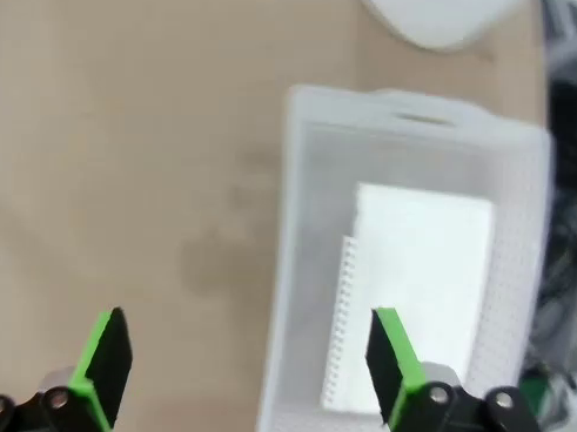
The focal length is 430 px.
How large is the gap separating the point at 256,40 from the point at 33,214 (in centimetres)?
26.5

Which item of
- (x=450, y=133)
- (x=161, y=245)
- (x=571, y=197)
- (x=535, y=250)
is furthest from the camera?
(x=571, y=197)

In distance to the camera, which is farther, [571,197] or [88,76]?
[571,197]

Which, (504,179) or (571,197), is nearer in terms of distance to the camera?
(504,179)

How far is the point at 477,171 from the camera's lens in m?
0.375

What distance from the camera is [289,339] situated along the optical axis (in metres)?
0.370

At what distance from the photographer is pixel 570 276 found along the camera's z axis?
1293mm

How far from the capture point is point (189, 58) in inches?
14.01

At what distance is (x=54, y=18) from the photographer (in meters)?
0.345

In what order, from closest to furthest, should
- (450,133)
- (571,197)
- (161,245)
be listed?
(450,133) < (161,245) < (571,197)

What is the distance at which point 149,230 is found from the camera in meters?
0.362

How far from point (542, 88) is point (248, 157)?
30.9 cm

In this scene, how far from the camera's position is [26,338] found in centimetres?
36.0

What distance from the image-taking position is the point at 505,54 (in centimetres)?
37.2

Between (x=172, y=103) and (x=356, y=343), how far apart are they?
0.270 metres

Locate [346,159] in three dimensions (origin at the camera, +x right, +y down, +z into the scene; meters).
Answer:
(0.050, -0.049, 0.367)

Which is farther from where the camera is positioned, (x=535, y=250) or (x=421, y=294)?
(x=421, y=294)

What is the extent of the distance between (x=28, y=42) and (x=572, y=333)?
1.744 m

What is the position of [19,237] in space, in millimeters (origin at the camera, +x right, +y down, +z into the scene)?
(-258, 23, 355)

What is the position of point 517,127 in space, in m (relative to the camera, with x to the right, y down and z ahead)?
(0.182, -0.068, 0.299)

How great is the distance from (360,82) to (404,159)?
0.079 meters

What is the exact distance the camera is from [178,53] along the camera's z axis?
355 mm

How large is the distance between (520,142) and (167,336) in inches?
13.95
